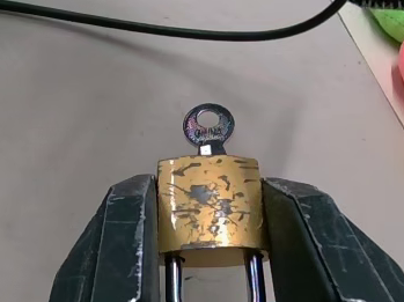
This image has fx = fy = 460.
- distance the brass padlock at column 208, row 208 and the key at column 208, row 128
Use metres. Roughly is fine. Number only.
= 0.03
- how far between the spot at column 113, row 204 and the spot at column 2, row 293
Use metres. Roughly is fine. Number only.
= 0.10
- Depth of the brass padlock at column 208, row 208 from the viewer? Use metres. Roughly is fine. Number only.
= 0.10
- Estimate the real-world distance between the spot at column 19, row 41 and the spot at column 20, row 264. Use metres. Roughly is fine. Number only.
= 0.13
